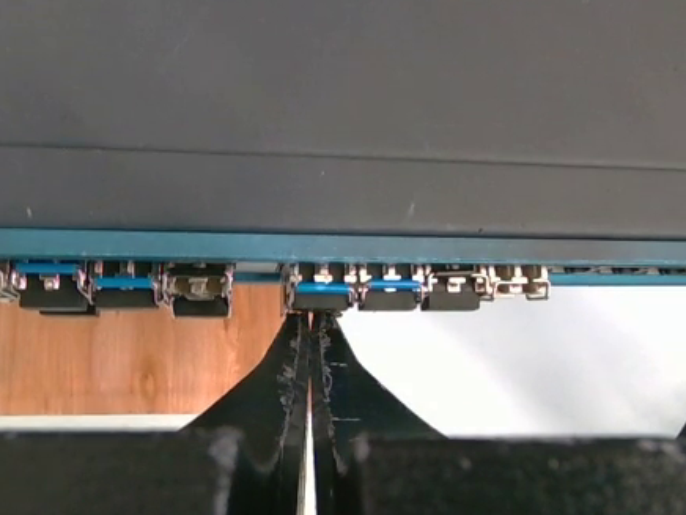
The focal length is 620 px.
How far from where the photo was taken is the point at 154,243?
0.116m

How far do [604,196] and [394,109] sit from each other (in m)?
0.049

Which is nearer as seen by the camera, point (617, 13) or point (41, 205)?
point (41, 205)

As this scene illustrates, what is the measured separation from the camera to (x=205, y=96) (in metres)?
0.123

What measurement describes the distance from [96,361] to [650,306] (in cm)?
41.5

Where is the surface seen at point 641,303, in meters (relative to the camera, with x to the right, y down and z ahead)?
(0.234, 0.036, 0.492)

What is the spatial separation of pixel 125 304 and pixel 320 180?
1.86 inches

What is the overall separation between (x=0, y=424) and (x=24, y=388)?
0.088ft

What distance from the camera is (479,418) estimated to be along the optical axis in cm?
44.3

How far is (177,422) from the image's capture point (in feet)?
1.280

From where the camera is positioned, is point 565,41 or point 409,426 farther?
point 565,41

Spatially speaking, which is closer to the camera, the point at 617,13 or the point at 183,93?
the point at 183,93

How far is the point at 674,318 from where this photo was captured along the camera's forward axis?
497mm

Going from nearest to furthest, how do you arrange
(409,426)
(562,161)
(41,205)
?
1. (409,426)
2. (41,205)
3. (562,161)

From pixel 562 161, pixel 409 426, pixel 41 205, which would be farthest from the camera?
pixel 562 161

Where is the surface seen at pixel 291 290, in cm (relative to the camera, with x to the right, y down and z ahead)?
(-1.1, 0.7, 12.9)

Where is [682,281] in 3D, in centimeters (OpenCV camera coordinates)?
(9.6, 0.7, 17.7)

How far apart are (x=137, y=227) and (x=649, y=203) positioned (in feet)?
0.354

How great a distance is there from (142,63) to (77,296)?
0.049 metres

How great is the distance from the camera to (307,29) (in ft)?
0.425

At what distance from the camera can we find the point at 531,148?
0.133 meters

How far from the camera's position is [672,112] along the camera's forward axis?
5.59 inches

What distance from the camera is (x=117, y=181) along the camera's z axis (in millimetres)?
117
